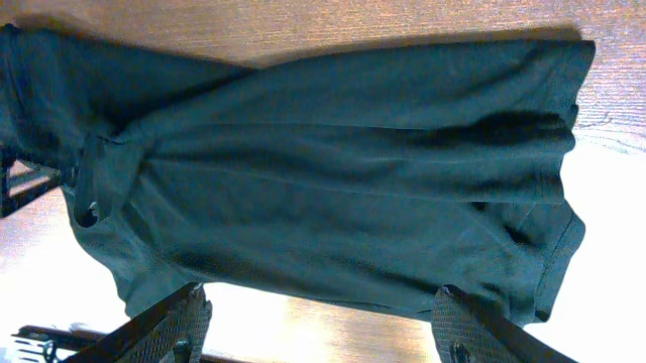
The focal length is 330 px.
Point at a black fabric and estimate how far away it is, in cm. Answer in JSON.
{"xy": [337, 179], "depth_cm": 32.2}
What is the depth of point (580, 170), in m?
0.278
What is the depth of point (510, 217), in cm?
29.8
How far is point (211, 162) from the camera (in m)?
0.352
